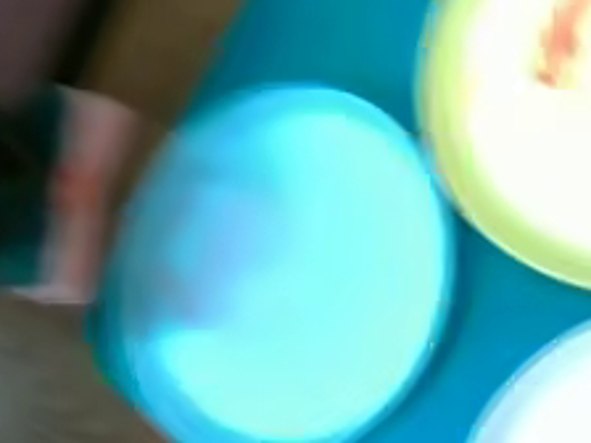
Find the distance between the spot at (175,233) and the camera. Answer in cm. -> About 48.8 cm from the camera.
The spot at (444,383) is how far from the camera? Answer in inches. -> Roughly 15.5 in from the viewpoint.
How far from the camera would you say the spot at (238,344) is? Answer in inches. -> I'd estimate 17.6 in.
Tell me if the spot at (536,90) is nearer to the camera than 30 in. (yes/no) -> yes
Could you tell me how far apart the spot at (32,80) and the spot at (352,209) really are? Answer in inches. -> Approximately 11.1 in.
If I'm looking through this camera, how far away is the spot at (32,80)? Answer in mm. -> It's roughly 593 mm from the lens.
